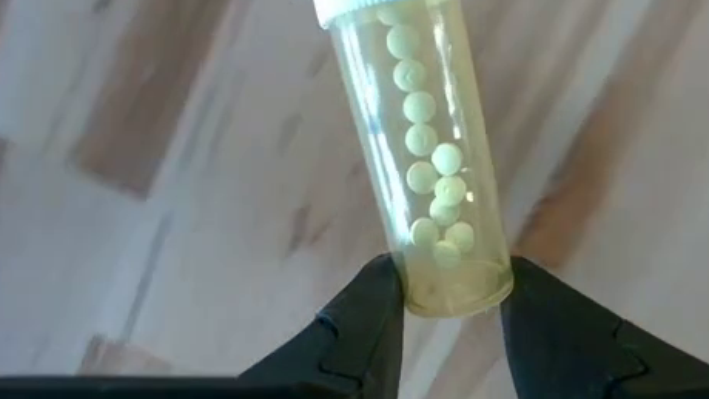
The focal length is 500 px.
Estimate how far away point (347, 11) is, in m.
0.09
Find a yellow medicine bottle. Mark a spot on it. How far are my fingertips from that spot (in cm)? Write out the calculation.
Where the fingertips would meet: pixel (461, 281), depth ≈ 11.0 cm
Yellow medicine bottle: pixel (389, 11), depth ≈ 8.5 cm
Ahead = object depth − fingertip depth = 8.5 − 11.0 = -2.5 cm
Right of the fingertips ≈ -1.4 cm
Down from the fingertips ≈ -5.0 cm
Distance = √(ahead² + right² + down²) = √((-2.5)² + (-1.4)² + (-5.0)²) = 5.8 cm
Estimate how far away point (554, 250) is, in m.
0.14
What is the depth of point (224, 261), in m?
0.14
